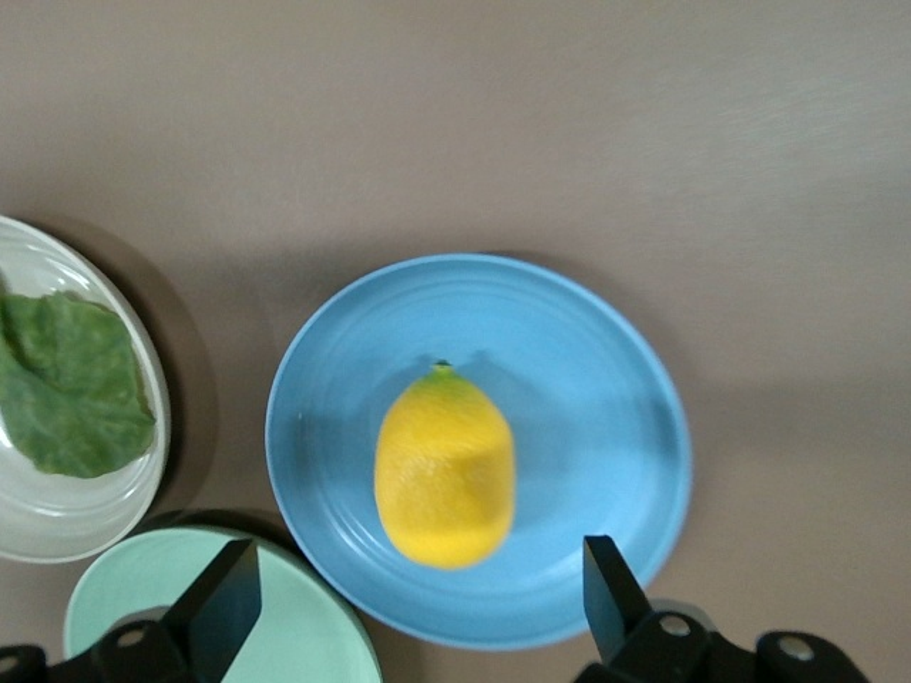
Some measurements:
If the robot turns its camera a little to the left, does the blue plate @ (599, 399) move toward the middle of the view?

no

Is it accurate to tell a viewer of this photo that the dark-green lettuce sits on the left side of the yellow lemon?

yes

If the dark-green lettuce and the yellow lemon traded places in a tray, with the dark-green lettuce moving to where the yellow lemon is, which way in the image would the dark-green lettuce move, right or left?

right

